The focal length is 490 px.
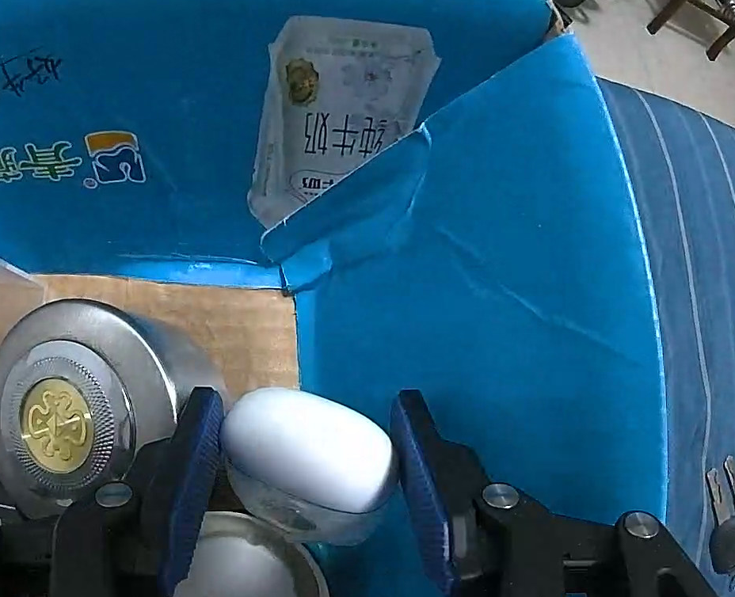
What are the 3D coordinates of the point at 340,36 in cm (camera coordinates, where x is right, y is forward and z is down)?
(-0.5, 10.2, -6.1)

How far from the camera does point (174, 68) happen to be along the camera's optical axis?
103 mm

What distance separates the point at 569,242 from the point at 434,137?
0.163 ft

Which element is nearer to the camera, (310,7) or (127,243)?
(310,7)

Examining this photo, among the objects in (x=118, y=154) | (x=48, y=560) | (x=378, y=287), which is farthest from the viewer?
(x=378, y=287)

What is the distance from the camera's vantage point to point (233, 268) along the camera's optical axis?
0.574 ft

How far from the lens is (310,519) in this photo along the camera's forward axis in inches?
4.17

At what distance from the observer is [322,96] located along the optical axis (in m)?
0.117

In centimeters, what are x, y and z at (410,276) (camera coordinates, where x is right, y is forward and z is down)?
(1.2, 13.8, -0.6)

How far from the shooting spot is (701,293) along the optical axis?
0.236 metres

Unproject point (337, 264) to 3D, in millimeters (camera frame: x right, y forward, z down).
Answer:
(-10, 165, -12)

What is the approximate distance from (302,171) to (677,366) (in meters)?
0.218

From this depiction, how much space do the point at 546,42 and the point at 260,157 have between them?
8.5 cm

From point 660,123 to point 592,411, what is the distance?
0.833 ft

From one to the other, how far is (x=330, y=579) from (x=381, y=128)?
151 millimetres

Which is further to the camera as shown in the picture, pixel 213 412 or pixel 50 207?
pixel 50 207

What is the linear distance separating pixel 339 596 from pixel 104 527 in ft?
0.380

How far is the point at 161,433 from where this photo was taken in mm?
111

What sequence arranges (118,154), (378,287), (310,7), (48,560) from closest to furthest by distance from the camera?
(48,560) < (310,7) < (118,154) < (378,287)

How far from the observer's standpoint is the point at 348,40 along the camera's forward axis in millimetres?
103

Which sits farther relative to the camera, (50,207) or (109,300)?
(109,300)

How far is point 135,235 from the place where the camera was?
157 millimetres

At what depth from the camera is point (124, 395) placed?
0.111 meters
